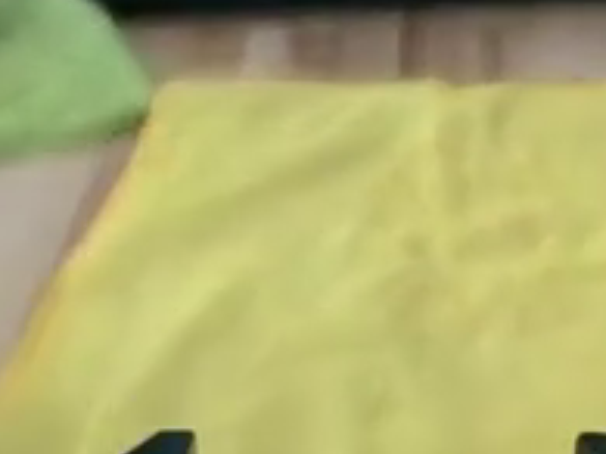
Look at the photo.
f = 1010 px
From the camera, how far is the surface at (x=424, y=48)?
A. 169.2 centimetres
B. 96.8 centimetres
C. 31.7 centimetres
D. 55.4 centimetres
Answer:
D
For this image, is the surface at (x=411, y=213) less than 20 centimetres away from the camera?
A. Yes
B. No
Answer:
B
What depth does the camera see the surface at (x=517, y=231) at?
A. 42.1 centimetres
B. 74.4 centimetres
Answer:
A
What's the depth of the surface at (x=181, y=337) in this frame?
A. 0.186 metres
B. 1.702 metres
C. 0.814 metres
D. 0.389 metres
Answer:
D
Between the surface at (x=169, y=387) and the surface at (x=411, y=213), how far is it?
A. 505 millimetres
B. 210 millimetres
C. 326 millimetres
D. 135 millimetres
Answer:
D
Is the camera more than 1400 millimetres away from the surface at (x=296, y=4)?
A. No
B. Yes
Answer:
A
